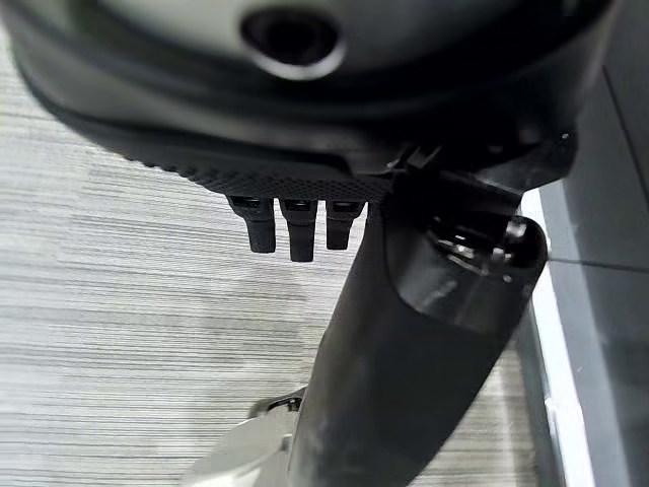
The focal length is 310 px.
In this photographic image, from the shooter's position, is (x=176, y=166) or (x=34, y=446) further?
(x=34, y=446)

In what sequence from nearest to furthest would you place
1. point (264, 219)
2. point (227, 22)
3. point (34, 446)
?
point (227, 22) < point (264, 219) < point (34, 446)

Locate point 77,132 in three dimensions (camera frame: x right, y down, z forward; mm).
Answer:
(-51, -24, 60)

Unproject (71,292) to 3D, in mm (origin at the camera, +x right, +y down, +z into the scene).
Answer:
(-456, 64, 523)

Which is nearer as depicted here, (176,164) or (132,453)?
(176,164)

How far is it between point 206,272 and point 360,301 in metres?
0.54

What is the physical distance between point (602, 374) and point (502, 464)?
252 millimetres

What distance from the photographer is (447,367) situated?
73 mm

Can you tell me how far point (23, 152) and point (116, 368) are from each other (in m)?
0.42

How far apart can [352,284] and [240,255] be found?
1.724 feet

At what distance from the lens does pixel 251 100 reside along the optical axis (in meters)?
0.05

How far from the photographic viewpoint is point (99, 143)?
0.06m

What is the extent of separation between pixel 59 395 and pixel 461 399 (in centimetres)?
67.1

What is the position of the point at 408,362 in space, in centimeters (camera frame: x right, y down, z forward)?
(1.7, 2.7, 7.6)

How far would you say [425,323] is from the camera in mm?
70

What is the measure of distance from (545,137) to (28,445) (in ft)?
2.47

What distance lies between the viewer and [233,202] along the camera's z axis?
11.9 centimetres

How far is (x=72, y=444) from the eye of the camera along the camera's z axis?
487mm

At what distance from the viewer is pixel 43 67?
48 mm

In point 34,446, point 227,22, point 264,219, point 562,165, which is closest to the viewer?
point 227,22

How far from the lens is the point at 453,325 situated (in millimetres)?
68

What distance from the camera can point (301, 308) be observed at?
1.902ft

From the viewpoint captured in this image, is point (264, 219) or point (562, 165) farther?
point (264, 219)
